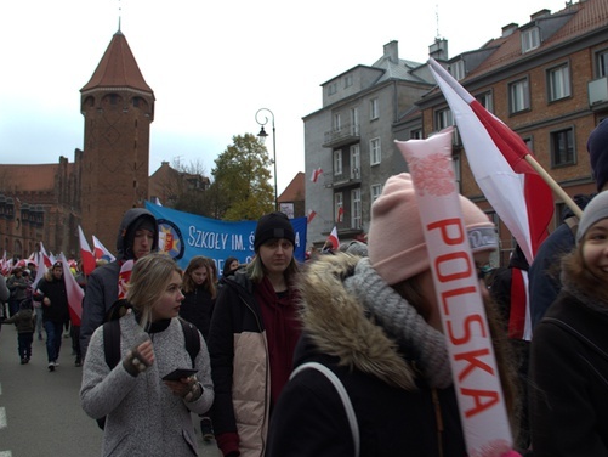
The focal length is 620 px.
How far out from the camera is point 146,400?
3310 millimetres

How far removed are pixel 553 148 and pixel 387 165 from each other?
42.9ft

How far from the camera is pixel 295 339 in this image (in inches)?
146

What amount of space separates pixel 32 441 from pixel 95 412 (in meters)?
5.08

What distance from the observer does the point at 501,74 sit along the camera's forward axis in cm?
3030

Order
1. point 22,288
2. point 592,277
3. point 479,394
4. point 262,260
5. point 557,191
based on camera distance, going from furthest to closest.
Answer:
point 22,288 > point 262,260 > point 557,191 > point 592,277 > point 479,394

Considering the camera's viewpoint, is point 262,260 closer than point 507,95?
Yes

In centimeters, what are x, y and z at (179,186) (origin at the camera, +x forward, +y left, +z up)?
(6565, 1305, 439)

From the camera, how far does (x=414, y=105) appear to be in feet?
131

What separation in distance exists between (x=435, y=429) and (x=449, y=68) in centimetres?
3452

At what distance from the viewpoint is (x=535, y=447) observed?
1.79 metres

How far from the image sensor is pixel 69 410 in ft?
30.0

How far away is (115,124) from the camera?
80014 mm

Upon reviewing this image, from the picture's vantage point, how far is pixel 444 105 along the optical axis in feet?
112

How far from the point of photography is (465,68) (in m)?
33.3

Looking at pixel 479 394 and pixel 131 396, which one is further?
pixel 131 396

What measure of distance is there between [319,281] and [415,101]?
3984 cm

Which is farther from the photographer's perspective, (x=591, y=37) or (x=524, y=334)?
(x=591, y=37)

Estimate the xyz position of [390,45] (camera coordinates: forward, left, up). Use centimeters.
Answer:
(4567, -642, 1359)

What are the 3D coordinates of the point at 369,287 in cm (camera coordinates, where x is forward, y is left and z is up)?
(157, -17, -15)

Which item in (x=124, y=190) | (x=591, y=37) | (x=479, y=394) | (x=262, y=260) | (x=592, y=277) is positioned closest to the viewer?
(x=479, y=394)

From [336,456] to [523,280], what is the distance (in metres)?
3.05

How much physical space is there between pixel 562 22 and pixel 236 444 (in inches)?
1208
